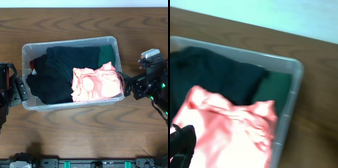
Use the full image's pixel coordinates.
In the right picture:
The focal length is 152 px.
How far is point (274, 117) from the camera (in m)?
0.283
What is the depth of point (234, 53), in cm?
37.4
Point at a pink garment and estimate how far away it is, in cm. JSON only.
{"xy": [226, 128], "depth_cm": 26.1}
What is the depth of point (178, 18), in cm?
72.2
